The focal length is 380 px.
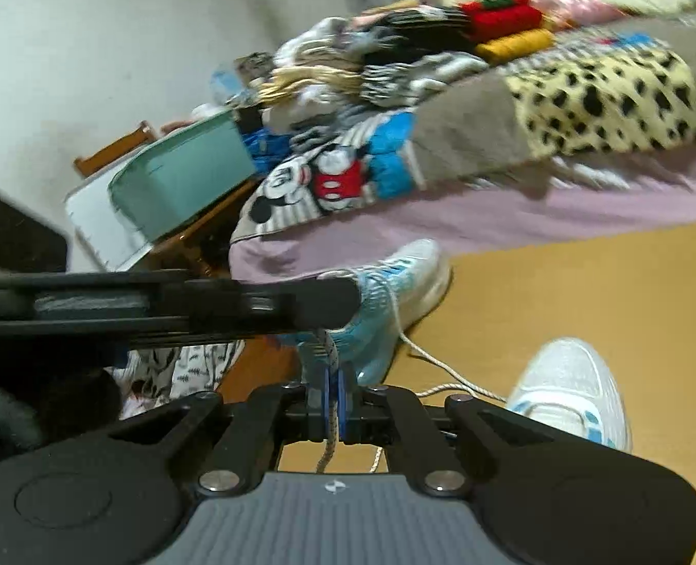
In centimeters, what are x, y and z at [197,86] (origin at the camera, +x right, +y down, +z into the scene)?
(-80.1, -105.7, 175.1)

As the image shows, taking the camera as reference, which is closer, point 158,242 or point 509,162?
point 509,162

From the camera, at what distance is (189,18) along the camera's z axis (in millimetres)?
1706

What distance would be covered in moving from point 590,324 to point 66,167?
5.621 feet

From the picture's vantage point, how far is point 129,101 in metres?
1.44

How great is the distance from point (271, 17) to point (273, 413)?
290.6 centimetres

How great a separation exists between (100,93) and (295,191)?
4.500 ft

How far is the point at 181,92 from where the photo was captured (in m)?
1.67

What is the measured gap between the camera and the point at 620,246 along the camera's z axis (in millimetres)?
393

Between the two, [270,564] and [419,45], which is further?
[419,45]

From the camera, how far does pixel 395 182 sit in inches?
23.73

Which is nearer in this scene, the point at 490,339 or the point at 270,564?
the point at 270,564

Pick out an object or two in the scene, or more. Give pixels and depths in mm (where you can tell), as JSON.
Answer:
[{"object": "blue shoe", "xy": [389, 302], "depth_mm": 419}, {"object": "white shoe", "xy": [574, 394], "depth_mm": 220}, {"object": "lace", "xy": [332, 415]}]

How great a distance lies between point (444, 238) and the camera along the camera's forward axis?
60.2 centimetres

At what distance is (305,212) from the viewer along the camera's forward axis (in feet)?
2.31

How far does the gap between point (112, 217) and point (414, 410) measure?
151.6 cm

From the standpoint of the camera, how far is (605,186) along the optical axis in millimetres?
448

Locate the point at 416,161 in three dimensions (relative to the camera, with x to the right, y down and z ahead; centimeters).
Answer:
(10.8, -18.7, 56.8)
